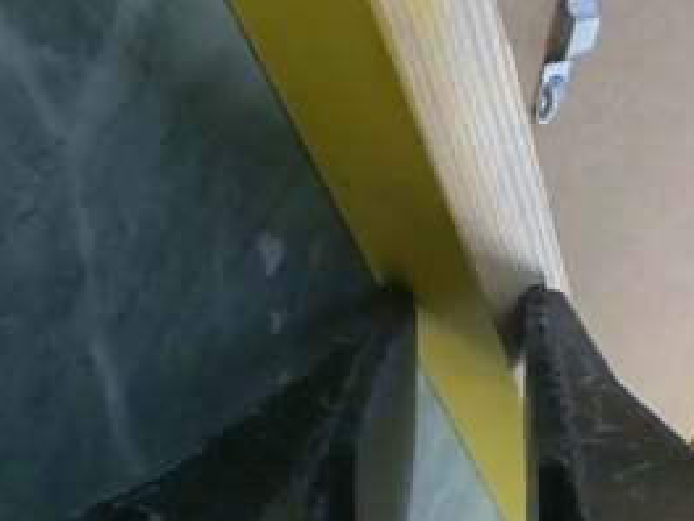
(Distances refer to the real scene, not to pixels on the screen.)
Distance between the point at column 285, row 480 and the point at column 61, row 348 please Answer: Estimated: 3.1 centimeters.
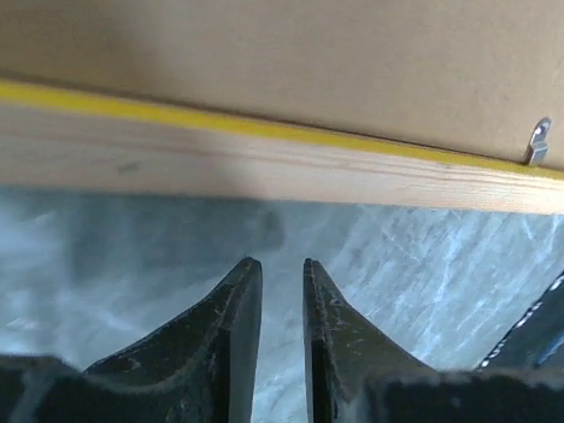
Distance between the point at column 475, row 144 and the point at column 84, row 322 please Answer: Estimated: 12.7 centimeters.
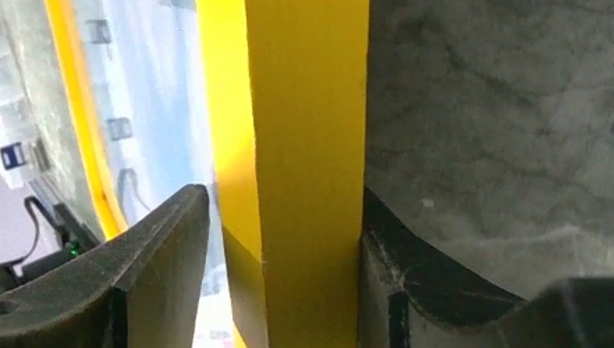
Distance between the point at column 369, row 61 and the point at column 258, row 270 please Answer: Estimated: 8.7 centimeters.
